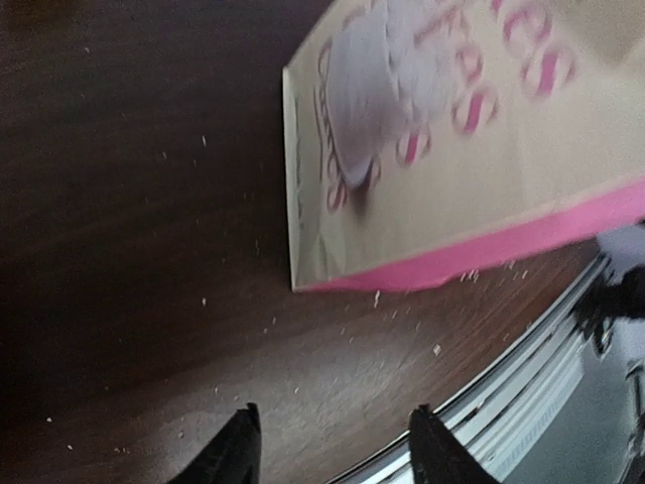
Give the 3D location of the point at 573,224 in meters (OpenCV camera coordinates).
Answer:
(0.082, -0.009, 0.095)

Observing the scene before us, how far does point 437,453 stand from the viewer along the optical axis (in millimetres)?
66

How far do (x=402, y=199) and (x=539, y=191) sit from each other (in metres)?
0.067

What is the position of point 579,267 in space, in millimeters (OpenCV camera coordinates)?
(455, 28, 509)

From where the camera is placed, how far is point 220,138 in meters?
0.254

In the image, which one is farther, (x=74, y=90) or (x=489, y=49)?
(x=74, y=90)

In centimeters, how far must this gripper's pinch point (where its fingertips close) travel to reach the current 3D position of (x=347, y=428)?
17.5

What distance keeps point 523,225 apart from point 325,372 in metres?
0.190

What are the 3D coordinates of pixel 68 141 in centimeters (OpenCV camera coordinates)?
(-20.0, -8.4, 19.4)

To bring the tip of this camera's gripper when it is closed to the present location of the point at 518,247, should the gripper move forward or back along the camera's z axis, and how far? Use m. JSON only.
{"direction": "forward", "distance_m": 0.026}

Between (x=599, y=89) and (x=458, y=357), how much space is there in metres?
0.289

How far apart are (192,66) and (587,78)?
0.296m

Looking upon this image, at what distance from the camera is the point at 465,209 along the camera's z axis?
123mm

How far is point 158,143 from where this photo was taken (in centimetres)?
22.9

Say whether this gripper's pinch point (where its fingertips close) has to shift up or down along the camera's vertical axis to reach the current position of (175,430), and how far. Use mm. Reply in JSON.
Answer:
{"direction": "down", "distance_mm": 66}

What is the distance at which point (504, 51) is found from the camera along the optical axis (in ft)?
0.344

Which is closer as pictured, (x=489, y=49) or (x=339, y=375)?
(x=489, y=49)

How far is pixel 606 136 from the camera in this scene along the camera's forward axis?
0.075 meters

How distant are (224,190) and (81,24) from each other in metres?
0.234

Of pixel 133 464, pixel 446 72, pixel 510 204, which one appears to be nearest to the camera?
pixel 510 204

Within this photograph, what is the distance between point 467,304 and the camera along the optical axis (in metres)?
0.337

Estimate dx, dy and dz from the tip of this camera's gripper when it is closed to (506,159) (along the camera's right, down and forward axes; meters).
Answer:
(0.061, -0.085, 0.013)

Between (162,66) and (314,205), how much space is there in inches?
7.56

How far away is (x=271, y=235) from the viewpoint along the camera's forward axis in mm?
256

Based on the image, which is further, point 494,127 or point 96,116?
point 96,116

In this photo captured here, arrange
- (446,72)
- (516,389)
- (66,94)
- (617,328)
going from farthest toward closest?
(617,328) > (516,389) > (66,94) > (446,72)

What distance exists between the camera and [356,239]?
184 mm
